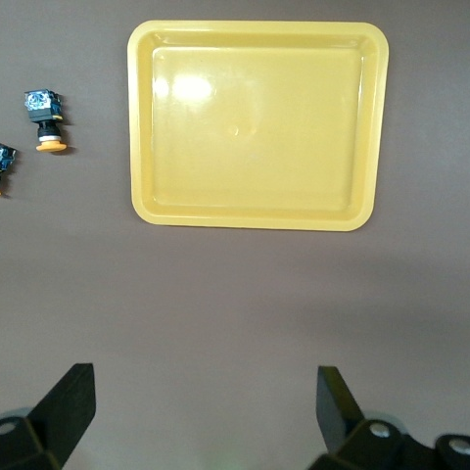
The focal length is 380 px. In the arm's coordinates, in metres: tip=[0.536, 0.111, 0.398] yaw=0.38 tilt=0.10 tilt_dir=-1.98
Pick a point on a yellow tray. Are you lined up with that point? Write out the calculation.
Yellow tray: pixel (257, 122)
Going straight down, the gripper lands at: (243, 227)
Error right in the picture ≈ 0.020 m
Error up in the picture ≈ 0.147 m
Picture right, in the arm's axes = (cos(yaw), sin(yaw)) = (cos(0.38), sin(0.38)) = (0.929, 0.371)
Picture up, in the arm's axes = (-sin(yaw), cos(yaw)) = (-0.371, 0.929)
Move = error right × picture right + error up × picture up = 0.020 × (0.929, 0.371) + 0.147 × (-0.371, 0.929) = (-0.036, 0.144) m
New position = tip + move = (0.536, 0.111) + (-0.036, 0.144) = (0.500, 0.255) m
Length of the move = √((-0.036)² + 0.144²) = 0.148 m
Lined up (within 0.02 m)? 0.148 ≥ 0.02, so no
